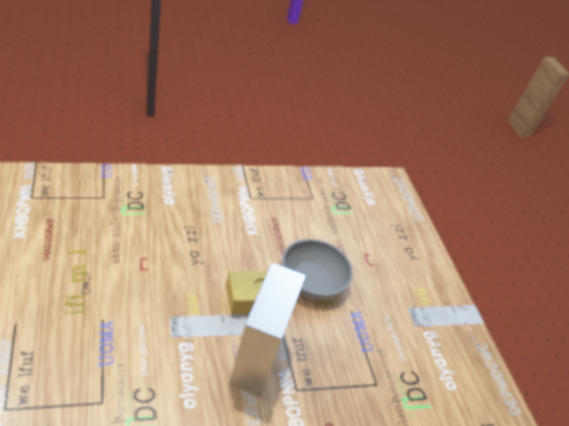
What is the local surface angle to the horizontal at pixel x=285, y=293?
Approximately 0°
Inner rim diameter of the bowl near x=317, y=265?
Approximately 10 centimeters
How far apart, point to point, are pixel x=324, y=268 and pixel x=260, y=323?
Approximately 28 centimeters
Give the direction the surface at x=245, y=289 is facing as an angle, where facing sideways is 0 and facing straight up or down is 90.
Approximately 90°
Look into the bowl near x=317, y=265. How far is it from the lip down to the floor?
Approximately 3 centimeters
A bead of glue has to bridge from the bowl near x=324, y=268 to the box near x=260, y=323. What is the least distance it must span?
Approximately 7 centimeters
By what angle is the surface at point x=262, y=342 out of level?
Approximately 90°
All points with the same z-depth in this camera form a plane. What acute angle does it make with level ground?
Approximately 47°
